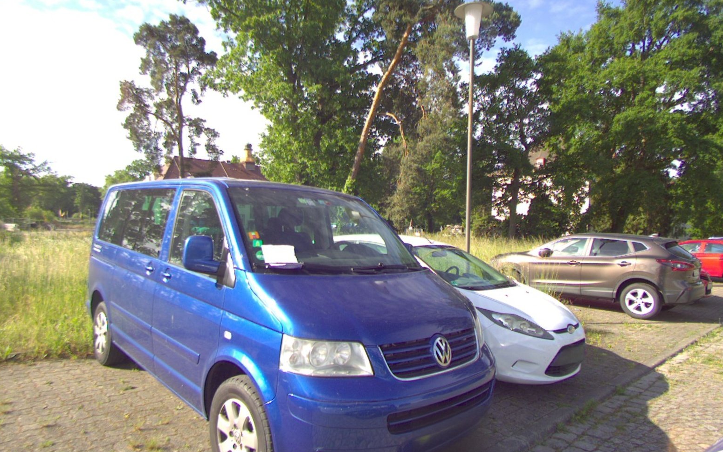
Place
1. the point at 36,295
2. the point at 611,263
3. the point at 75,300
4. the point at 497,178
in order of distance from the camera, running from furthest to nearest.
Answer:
1. the point at 497,178
2. the point at 611,263
3. the point at 36,295
4. the point at 75,300

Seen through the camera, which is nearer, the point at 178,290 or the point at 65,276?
the point at 178,290

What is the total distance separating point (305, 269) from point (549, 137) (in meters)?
48.1

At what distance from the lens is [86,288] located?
5.52 meters

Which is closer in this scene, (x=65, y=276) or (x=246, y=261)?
(x=246, y=261)

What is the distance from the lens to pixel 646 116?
42317mm

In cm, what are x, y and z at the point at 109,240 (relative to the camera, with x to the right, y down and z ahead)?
(-268, 15, 476)

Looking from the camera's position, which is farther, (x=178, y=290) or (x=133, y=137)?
(x=133, y=137)

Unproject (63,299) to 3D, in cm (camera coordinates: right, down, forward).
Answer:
(-385, 91, 572)

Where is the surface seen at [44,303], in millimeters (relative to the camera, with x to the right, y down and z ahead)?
(-4176, 978, 5818)

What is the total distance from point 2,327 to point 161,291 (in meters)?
3.33

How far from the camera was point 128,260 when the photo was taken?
4.13 metres

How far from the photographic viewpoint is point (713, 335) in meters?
7.85

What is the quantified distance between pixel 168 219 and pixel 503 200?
155ft

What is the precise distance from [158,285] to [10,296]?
168 inches

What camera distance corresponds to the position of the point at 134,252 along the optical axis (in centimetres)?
418

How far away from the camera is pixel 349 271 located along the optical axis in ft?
9.52

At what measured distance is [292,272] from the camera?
111 inches

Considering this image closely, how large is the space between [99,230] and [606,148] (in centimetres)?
4989

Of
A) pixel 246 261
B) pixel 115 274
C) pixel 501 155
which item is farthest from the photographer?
pixel 501 155

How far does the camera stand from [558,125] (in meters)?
39.8

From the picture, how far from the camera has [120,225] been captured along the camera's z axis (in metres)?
4.66

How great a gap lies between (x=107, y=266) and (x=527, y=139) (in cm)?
4185
